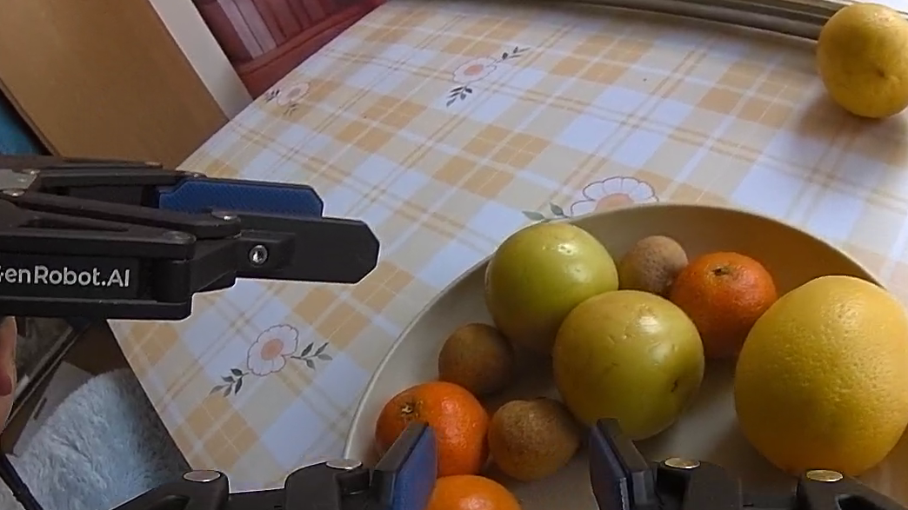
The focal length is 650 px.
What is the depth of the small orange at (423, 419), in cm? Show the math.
Physical size ~ 3.7 cm
Edge pixels: (385, 404), (485, 445)
Size in pixels = sqrt((485 - 385)**2 + (445 - 404)**2) = 108 px
Depth = focal length * physical size / size in pixels = 650 * 3.7 / 108 = 22.3 cm
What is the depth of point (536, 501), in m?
0.211
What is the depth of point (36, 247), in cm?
10.9
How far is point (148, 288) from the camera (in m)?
0.132
